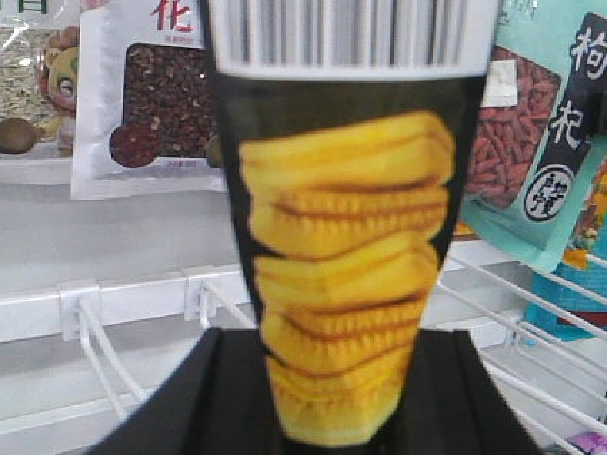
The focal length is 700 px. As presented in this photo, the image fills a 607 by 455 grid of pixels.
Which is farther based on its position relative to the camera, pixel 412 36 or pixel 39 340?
pixel 39 340

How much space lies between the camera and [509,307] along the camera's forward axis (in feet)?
2.538

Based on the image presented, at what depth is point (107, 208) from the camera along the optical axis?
0.508 meters

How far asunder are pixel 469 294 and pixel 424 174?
0.691 m

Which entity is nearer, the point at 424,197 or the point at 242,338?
the point at 424,197

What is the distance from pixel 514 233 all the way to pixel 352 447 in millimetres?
298

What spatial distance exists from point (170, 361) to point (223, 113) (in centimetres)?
52.7

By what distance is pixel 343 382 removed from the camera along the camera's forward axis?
86mm

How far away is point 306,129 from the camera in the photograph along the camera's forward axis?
0.071 metres

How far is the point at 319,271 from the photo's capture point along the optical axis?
7.8cm

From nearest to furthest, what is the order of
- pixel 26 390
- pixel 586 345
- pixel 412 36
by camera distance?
pixel 412 36
pixel 26 390
pixel 586 345

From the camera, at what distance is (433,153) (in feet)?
0.249

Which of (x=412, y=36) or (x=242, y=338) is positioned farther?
(x=242, y=338)

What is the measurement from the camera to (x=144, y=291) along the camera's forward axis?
51.9cm

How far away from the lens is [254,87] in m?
0.071

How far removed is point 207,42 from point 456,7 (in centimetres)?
2.5

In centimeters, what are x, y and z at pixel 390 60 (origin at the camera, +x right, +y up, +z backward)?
(0.9, 1.7, -7.0)

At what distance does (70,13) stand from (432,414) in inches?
14.50

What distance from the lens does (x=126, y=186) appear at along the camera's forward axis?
417mm

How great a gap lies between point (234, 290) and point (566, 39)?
12.72 inches

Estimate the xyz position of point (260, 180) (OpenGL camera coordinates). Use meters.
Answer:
(-0.005, 0.005, -0.075)

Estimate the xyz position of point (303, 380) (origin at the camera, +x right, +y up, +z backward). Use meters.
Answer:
(0.000, -0.019, -0.086)

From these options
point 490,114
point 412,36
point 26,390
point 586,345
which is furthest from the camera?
point 586,345
